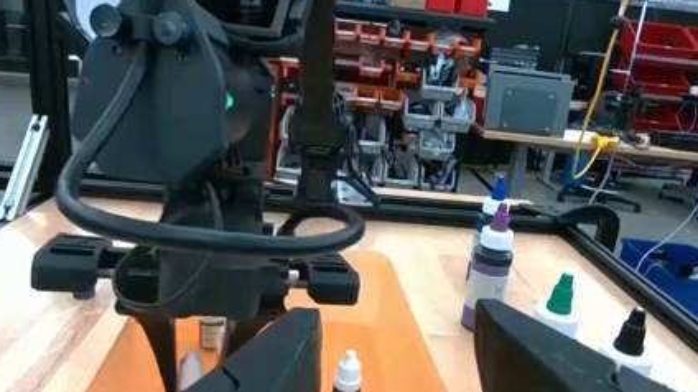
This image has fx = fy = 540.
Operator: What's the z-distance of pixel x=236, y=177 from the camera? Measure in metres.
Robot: about 0.276 m
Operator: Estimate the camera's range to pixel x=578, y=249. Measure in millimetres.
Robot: about 722 mm
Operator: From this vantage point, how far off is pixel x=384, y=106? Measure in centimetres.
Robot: about 228.5 cm
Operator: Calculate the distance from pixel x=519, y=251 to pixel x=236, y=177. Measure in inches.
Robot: about 20.2 in
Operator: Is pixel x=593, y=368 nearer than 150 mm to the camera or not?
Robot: yes
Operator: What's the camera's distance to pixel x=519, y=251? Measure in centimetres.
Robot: about 69.5 cm
